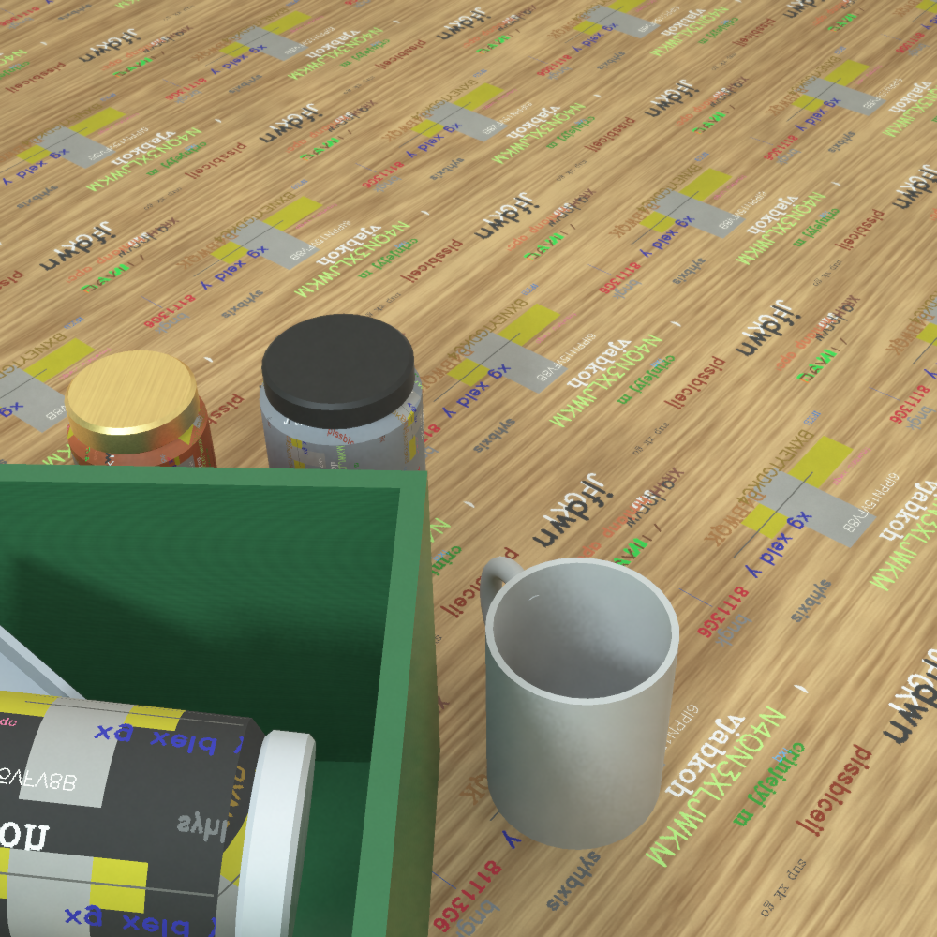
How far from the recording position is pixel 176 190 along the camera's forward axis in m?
0.993

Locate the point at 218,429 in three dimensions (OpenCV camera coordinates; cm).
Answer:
(-13.8, -2.2, 81.2)

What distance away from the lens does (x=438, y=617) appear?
70.9 cm

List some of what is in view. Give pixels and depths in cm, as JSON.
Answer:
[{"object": "mug", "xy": [585, 652], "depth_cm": 63.9}]

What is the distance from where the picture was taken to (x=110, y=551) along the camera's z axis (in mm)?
559

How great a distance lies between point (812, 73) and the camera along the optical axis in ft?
3.605

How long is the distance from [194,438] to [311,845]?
18.1 cm

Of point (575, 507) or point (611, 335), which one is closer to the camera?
point (575, 507)

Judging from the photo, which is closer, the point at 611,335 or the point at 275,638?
the point at 275,638

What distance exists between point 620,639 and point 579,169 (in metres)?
0.472

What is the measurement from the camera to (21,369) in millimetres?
854

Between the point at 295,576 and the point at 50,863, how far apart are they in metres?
0.180

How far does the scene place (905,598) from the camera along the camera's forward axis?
71.4 centimetres

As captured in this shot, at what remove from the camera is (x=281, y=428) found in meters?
0.657

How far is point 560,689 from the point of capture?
2.153 feet

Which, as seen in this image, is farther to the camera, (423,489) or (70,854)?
(423,489)

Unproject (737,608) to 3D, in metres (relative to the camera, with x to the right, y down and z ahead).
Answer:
(0.130, 0.068, 0.711)

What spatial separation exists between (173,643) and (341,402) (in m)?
0.127
